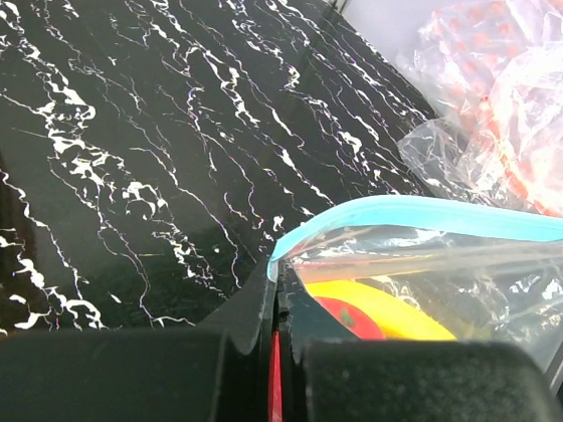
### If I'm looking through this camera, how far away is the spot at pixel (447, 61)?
69 cm

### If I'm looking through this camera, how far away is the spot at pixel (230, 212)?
42 cm

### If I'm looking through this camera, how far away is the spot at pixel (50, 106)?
41 cm

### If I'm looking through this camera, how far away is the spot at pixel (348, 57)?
71 cm

